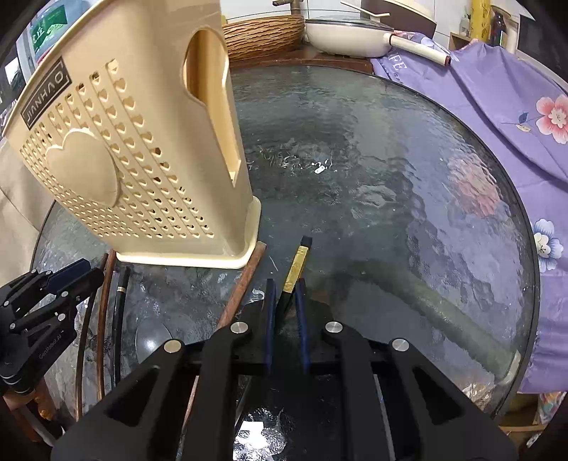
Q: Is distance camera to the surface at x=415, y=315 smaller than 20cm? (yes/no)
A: yes
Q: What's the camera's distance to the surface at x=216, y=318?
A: 12.5cm
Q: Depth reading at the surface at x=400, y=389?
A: 4.4cm
